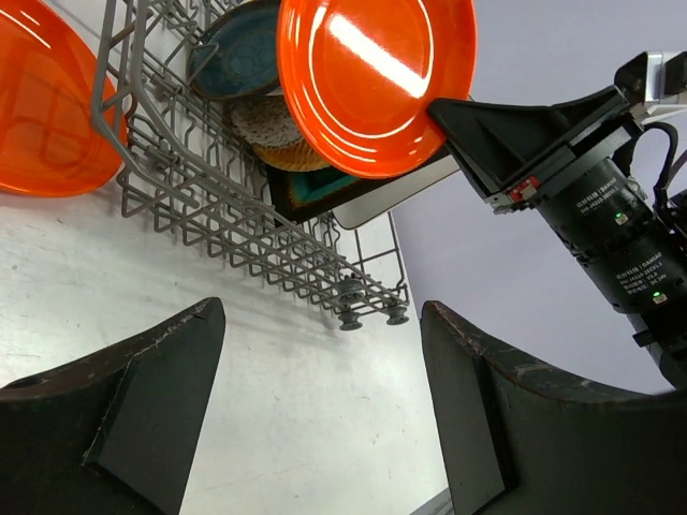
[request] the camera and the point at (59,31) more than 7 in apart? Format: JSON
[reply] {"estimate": true}
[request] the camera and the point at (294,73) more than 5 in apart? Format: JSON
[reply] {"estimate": true}
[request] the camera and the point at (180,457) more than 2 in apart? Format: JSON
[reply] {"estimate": true}
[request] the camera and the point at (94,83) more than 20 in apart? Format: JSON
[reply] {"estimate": false}
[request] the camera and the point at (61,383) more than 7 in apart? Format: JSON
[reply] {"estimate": false}
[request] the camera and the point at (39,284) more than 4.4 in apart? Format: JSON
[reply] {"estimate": true}
